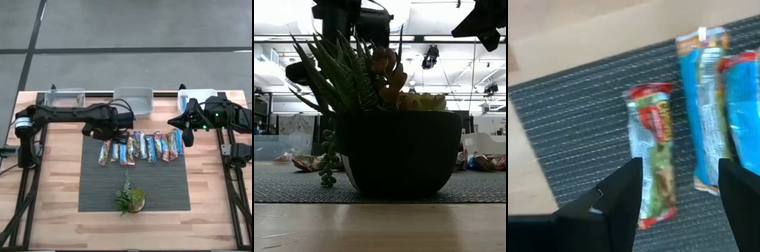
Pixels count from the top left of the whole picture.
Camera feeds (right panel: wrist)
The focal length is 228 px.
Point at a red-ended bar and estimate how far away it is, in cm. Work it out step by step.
Location: (652, 151)
Endpoints: (648, 83), (654, 224)
Size in pixels = √((654 - 648)² + (224 - 83)²) = 141 px
Physical size ≈ 12.6 cm
Distance = focal length · physical size / size in pixels = 228 · 12.6 / 141 = 20.4 cm
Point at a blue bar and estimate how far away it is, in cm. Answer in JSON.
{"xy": [703, 111], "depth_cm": 17.5}
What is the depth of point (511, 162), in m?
0.218
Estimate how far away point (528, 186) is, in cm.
22.5
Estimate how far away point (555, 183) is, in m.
0.223
